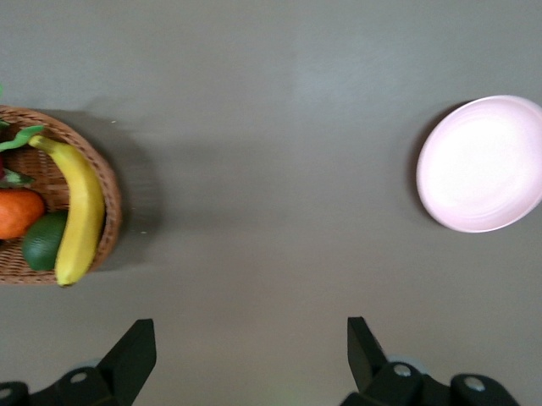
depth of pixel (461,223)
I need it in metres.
Pixel (461,223) sits about 0.496 metres away.
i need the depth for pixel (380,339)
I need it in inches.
Somewhere near 22.3 inches.
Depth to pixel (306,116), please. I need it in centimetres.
Around 46.7 centimetres.
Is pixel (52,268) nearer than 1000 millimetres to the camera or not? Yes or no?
yes
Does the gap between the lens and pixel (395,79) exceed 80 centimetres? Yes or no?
no
